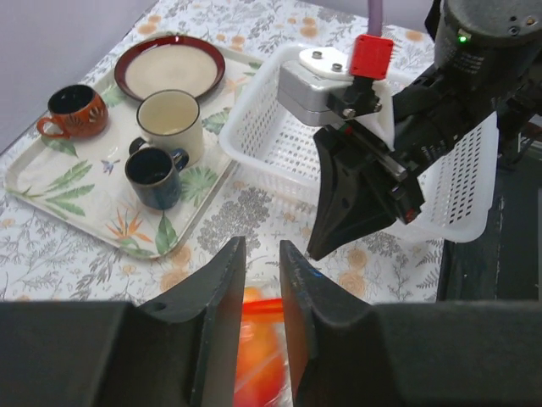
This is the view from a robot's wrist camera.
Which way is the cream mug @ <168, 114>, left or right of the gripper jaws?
Left.

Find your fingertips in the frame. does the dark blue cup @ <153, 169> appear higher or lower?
Higher.

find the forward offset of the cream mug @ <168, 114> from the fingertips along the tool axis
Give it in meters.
Roughly 0.342 m.

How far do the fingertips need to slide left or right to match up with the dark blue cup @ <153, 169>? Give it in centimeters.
Left by 15.7 cm.

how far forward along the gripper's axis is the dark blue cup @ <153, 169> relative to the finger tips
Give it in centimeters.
Roughly 25.9 cm.

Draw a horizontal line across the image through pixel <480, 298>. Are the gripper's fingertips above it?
Yes.

